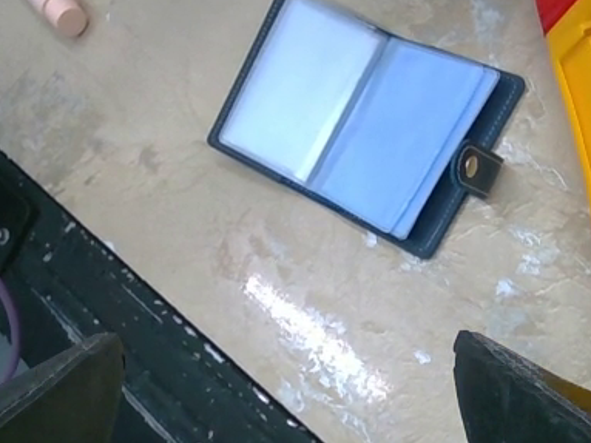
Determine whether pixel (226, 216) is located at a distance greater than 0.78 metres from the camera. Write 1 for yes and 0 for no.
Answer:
0
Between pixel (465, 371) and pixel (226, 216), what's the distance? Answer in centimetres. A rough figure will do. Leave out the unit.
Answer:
27
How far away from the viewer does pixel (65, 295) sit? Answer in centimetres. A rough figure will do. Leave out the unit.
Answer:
45
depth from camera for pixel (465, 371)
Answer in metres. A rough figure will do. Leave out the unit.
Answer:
0.14
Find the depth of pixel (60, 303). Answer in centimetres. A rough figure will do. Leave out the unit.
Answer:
45
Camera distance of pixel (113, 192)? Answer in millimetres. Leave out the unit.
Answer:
446
